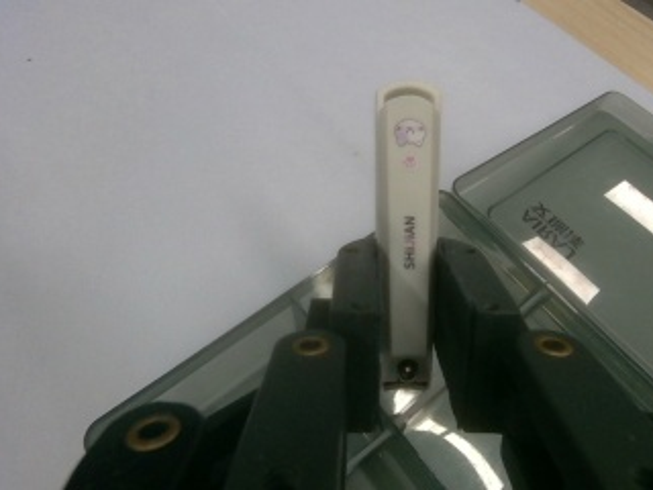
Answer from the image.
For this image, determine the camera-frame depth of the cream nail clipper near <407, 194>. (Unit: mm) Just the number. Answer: 81
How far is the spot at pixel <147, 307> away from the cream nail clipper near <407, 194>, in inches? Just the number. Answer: 5.2
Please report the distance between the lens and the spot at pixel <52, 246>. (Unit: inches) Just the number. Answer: 7.6
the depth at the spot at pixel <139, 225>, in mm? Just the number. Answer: 196
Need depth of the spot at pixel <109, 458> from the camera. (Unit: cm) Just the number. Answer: 5.4
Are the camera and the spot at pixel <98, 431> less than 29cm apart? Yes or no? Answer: Yes
